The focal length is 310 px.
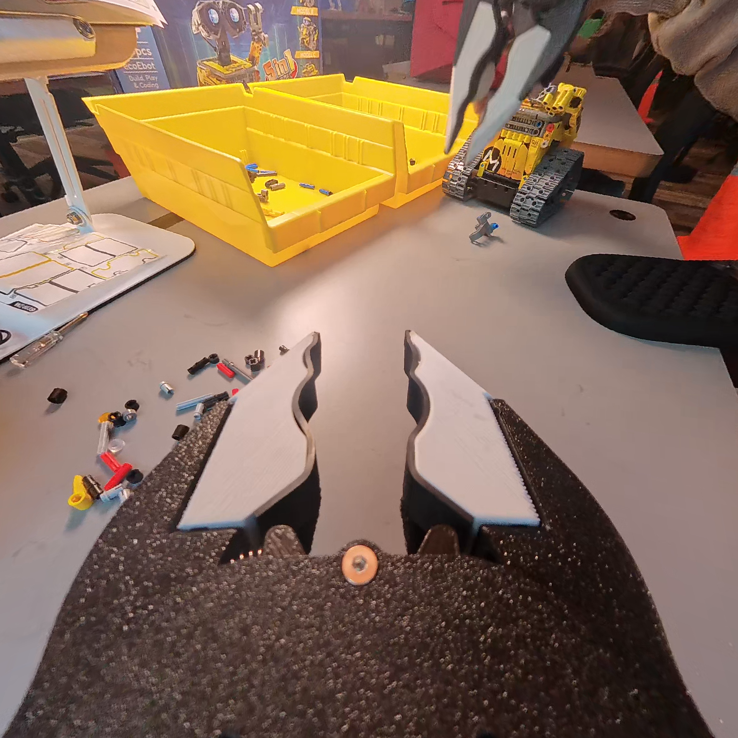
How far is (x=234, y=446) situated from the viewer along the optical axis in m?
0.079

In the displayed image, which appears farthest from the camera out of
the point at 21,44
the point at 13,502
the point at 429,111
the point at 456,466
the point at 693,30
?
the point at 429,111

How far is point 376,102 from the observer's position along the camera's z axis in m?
0.551

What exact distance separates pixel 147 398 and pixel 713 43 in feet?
1.749

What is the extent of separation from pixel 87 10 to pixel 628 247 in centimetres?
57.6

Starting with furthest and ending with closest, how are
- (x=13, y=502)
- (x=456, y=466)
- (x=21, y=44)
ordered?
(x=21, y=44), (x=13, y=502), (x=456, y=466)

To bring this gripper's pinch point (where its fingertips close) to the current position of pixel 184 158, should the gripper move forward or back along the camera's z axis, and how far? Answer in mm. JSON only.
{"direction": "forward", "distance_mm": 140}

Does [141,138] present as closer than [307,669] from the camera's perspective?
No

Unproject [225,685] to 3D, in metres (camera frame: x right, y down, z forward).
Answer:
(-0.018, 0.041, 0.040)

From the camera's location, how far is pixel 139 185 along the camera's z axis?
408mm

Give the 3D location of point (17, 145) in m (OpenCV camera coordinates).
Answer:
(-2.439, -1.547, 2.146)

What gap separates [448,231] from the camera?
0.406 meters

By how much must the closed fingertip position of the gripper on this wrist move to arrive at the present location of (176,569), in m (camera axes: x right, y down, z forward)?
(-0.034, 0.050, -0.098)

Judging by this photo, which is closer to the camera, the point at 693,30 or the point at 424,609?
the point at 424,609

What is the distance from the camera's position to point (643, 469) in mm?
199

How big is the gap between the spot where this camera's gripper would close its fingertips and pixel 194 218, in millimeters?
342

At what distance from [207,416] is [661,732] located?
100 millimetres

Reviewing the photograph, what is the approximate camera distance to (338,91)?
1.874ft

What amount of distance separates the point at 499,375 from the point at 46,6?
1.325 feet

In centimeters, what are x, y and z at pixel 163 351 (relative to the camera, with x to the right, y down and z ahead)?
(-16.3, -1.4, 24.6)

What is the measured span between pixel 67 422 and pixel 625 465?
0.364 m

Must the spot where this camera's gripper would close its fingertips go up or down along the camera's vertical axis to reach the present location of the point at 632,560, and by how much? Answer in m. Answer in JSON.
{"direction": "down", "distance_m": 0.050}

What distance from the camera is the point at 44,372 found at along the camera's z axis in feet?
0.742

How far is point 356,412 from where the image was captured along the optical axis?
218 mm

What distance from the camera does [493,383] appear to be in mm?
241

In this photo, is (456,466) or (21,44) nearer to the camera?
(456,466)
